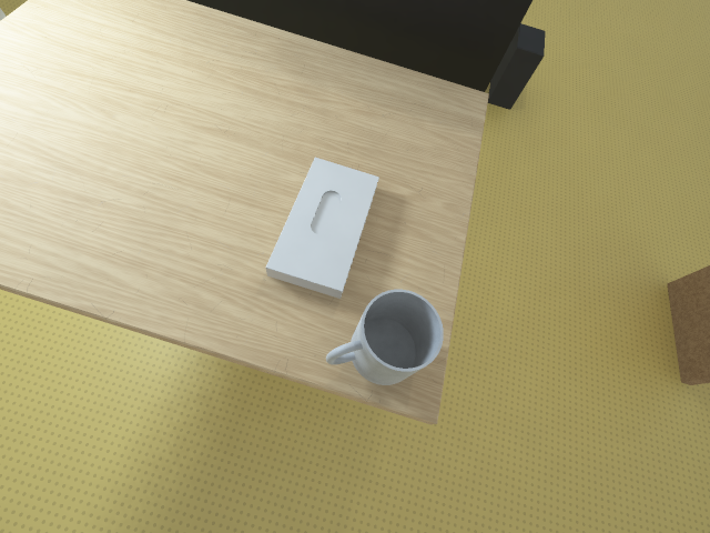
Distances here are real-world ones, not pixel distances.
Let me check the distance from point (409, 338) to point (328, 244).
16.5 cm.
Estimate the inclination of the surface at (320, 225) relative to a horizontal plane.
1 deg.
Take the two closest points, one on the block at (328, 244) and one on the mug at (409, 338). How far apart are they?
4.4 cm.
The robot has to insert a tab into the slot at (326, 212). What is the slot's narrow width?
2.9 cm.
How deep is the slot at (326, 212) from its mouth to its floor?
0.4 cm.
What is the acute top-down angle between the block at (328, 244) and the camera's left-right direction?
74 deg.
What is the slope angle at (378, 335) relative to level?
0 deg.
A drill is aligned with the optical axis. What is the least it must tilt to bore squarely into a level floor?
27 deg.
